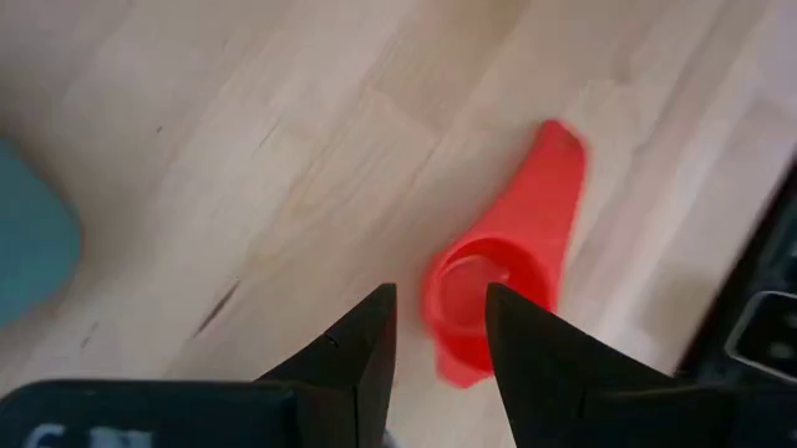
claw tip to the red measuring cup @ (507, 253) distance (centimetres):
10
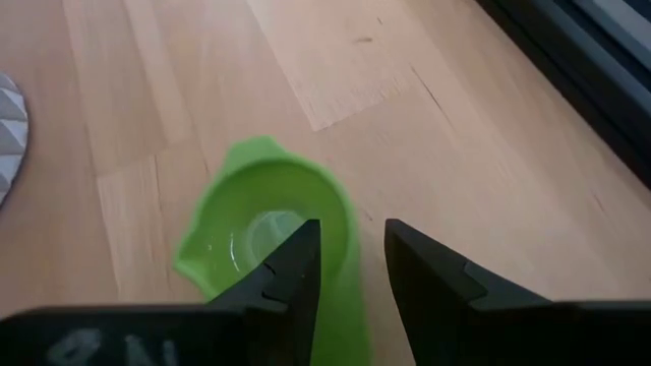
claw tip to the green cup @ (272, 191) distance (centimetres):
4
